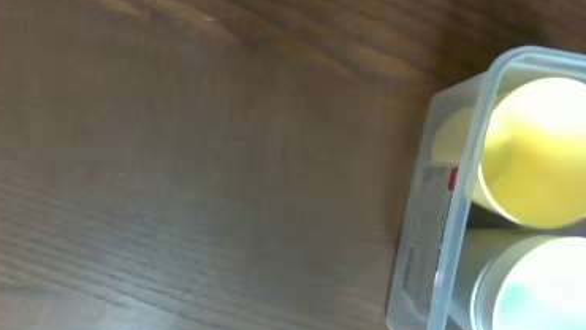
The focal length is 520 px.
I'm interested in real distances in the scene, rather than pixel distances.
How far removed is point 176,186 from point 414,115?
0.16 meters

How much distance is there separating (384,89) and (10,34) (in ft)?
0.77

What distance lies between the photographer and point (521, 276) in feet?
0.81

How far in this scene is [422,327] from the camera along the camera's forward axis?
0.26 metres

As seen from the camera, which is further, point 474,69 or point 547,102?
point 474,69

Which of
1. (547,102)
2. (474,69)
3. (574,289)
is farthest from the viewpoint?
(474,69)

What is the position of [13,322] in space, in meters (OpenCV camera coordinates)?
(-0.179, 0.100, 0.310)

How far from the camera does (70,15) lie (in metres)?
0.31

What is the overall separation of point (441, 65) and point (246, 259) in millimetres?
179

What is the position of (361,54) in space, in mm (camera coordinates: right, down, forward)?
(43, -70, 339)

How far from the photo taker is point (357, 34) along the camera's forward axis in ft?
1.11

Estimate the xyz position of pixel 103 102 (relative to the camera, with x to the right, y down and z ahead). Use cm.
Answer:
(-11.8, -3.8, 31.5)

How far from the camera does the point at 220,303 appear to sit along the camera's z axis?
33.0 centimetres

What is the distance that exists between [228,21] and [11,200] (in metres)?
0.17

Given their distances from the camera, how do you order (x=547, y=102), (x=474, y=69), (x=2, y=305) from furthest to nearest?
(x=474, y=69), (x=2, y=305), (x=547, y=102)

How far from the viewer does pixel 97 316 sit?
12.51 inches

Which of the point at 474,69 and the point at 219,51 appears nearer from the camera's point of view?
the point at 219,51

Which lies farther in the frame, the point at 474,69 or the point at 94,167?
the point at 474,69

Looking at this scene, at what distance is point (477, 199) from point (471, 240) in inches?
1.19

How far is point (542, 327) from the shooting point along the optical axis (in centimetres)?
24.8

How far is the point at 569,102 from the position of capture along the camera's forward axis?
275mm

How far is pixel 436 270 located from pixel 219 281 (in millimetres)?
142

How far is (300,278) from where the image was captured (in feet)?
1.11
